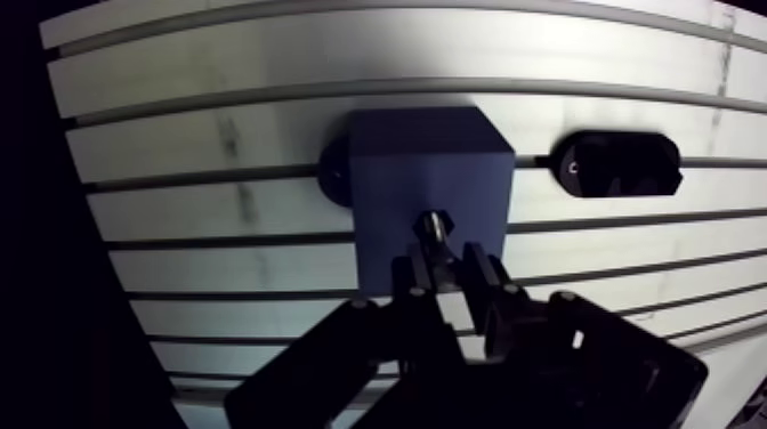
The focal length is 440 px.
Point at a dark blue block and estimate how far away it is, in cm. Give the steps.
Position in the image: (428, 171)
Opposite edges: (352, 203), (507, 197)
Span in pixels = sqrt((507 - 352)^2 + (203 - 197)^2) = 155 px
Actual span: about 7.2 cm
Depth = focal length * actual span / span in pixels = 440 * 7.2 / 155 = 20.4 cm
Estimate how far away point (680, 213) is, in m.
0.294
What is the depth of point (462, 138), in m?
0.203
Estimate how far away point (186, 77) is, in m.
0.233
